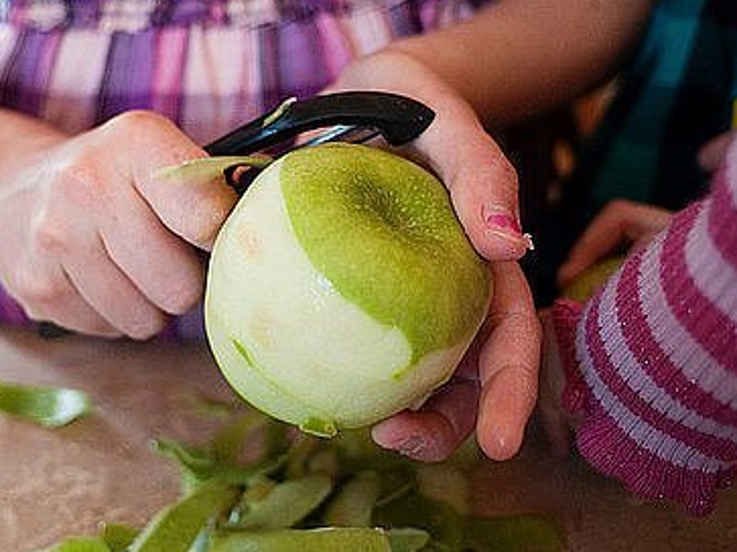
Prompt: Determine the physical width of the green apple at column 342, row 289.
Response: 7.7 centimeters

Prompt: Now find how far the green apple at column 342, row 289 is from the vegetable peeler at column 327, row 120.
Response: 5.7 centimeters

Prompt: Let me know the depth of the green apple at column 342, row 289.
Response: 34.6 centimeters

